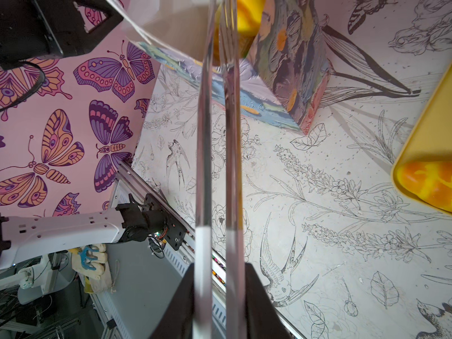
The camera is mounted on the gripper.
Is the yellow tray at [436, 117] positioned less than 72cm from the arm's fingertips?
A. Yes
B. No
Answer: A. Yes
